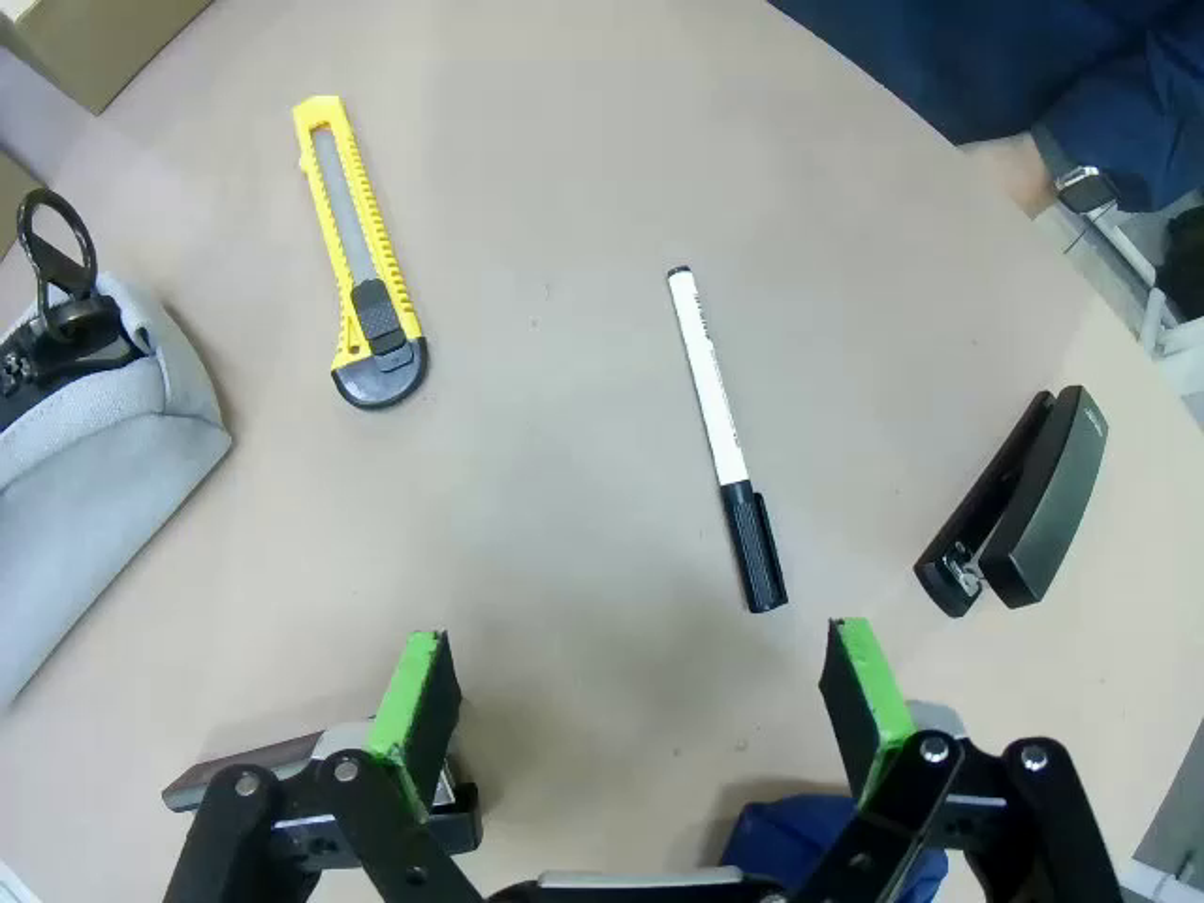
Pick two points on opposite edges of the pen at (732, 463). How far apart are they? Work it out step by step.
Real size ≈ 14.1 cm
Opposite edges: (685, 267), (769, 611)
Size in the image = √((769 - 685)² + (611 - 267)²) = 354 px
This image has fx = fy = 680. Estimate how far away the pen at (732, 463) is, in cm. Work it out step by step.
Depth = focal length × real size / size in the image = 680 × 14.1 / 354 = 27.1 cm
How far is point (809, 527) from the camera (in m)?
0.263
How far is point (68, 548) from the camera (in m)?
0.189
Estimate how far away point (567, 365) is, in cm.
25.9
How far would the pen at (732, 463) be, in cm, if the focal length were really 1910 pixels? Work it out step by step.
Depth = focal length × real size / size in the image = 1910 × 14.1 / 354 = 76.1 cm
